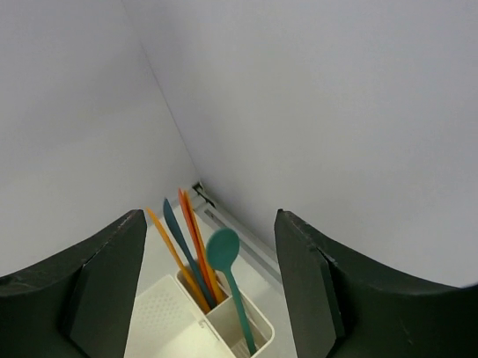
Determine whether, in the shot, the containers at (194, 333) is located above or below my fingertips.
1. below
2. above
1. below

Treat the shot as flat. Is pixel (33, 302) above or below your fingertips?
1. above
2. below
2. below

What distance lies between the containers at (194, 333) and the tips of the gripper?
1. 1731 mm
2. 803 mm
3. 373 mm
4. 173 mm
3. 373 mm

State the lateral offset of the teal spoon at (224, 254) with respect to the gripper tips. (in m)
Right by 0.016 m

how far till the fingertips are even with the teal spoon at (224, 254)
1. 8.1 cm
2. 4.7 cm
1. 8.1 cm

